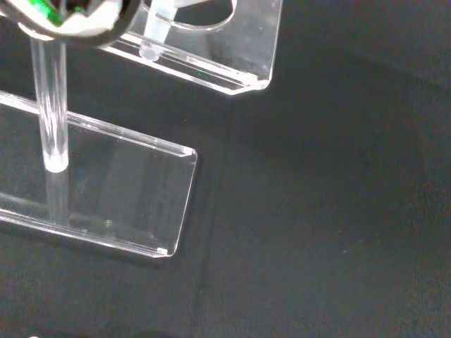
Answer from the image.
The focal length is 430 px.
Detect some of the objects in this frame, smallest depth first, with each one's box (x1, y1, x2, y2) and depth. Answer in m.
1. clear plastic test tube: [31, 37, 68, 173]; 0.214 m
2. clear acrylic rack: [0, 0, 282, 258]; 0.320 m

